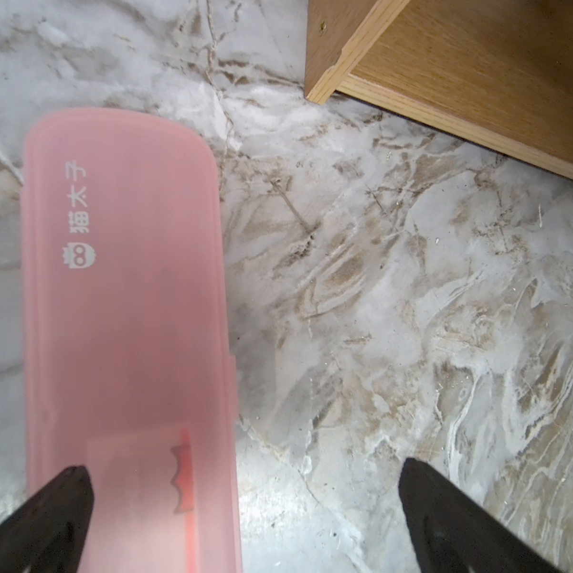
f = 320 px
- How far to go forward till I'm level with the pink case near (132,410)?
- 27 mm.
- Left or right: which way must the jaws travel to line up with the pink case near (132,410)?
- Left.
